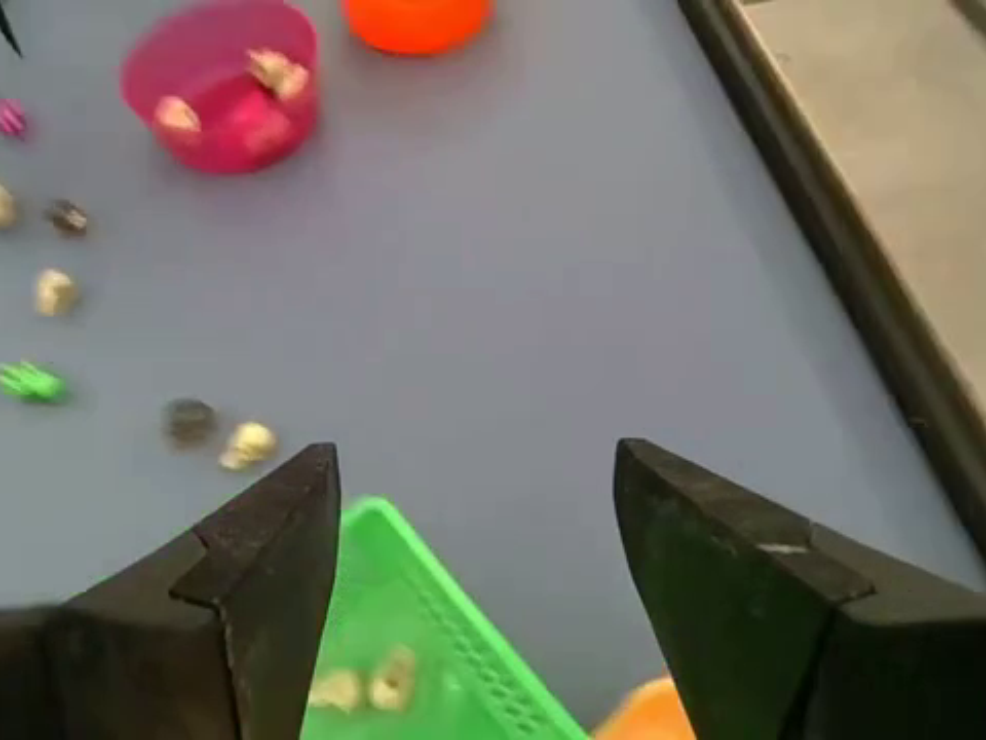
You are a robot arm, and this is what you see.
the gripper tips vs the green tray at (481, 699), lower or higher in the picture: higher
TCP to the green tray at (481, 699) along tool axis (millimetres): 97
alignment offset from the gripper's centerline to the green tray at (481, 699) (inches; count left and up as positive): [-0.6, -6.0]
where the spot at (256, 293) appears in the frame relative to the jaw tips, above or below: above
